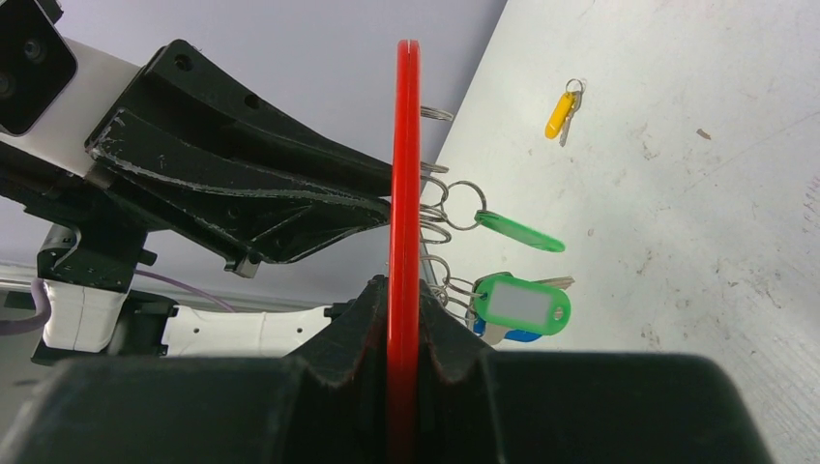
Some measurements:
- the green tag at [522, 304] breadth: 21 mm
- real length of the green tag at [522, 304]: 39 mm
